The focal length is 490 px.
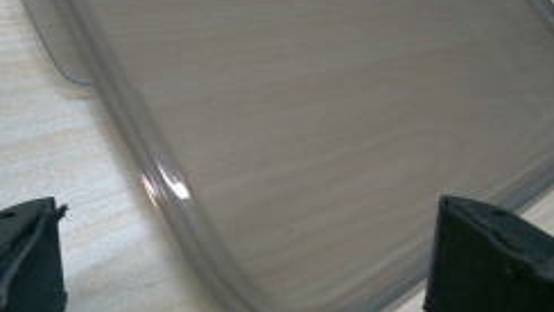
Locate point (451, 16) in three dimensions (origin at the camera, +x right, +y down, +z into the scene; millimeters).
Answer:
(94, -76, 292)

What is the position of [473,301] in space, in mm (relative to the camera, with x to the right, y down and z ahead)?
(32, 24, 85)

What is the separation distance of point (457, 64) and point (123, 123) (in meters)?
0.189

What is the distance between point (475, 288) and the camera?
84 mm

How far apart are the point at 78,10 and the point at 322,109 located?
95mm

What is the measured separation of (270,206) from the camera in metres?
0.158

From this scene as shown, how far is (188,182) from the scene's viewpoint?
5.75 inches

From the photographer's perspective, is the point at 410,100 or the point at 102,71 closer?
the point at 102,71

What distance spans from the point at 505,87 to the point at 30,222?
0.268m

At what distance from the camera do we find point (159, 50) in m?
0.165

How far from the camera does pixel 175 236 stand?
0.443 ft

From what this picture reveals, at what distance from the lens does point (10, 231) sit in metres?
0.069

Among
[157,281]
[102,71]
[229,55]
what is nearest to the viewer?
[157,281]

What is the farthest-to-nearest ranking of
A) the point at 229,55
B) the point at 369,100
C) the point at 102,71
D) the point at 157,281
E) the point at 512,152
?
1. the point at 512,152
2. the point at 369,100
3. the point at 229,55
4. the point at 102,71
5. the point at 157,281

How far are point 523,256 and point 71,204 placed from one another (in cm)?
10.2

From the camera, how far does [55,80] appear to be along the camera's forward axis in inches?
5.46

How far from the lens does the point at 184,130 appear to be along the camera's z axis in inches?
6.09

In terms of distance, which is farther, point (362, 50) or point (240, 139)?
point (362, 50)

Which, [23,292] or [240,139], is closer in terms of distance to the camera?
[23,292]

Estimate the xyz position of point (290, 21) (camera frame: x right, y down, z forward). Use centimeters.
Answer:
(0.5, -5.6, 21.2)

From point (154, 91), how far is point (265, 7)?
0.074 metres

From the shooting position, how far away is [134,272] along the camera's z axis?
0.405 ft

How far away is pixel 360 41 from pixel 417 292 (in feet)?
0.377
